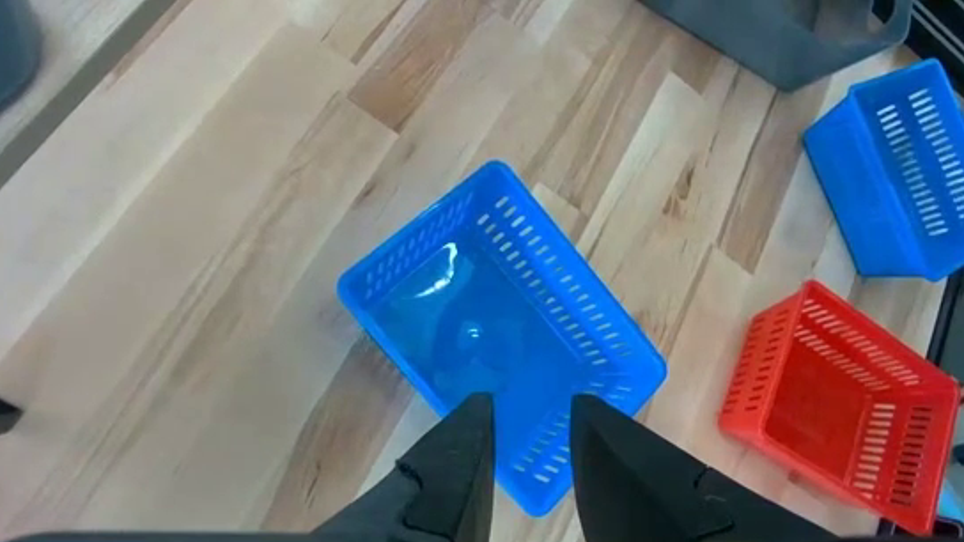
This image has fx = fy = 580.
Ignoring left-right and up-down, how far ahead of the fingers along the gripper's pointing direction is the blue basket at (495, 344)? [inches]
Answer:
9.0
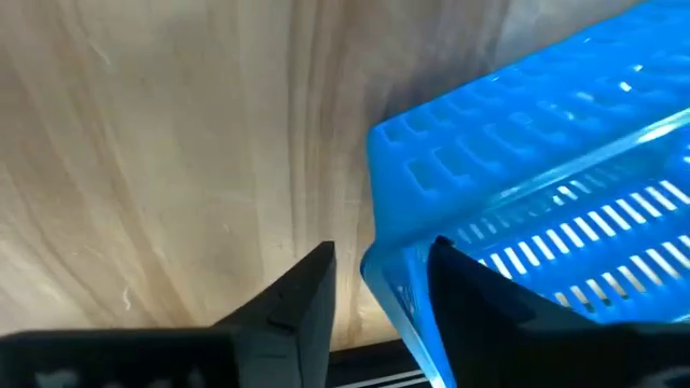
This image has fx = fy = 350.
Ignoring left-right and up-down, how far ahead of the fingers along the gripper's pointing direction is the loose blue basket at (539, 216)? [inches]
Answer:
1.8
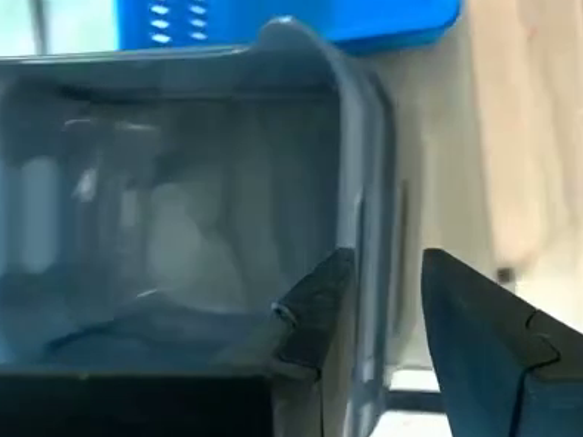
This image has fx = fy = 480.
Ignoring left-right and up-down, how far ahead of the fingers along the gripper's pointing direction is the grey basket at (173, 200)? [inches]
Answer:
6.3
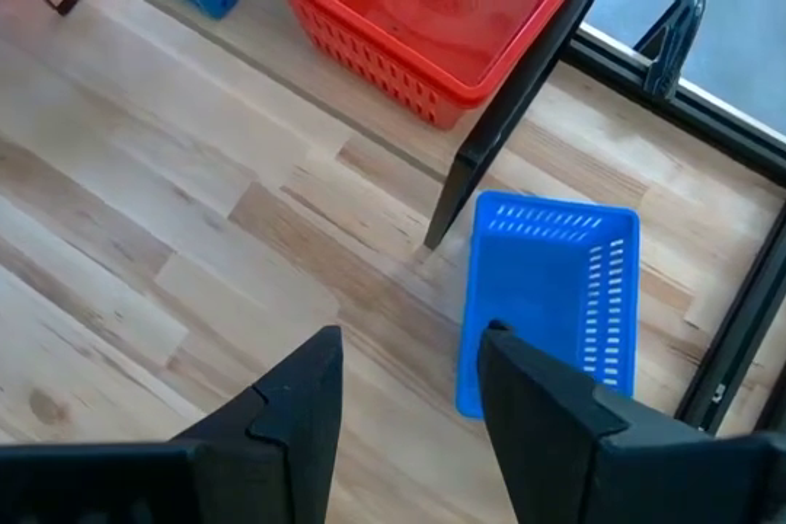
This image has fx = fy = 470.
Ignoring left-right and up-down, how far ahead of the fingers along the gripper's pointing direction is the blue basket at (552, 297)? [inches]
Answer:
9.6
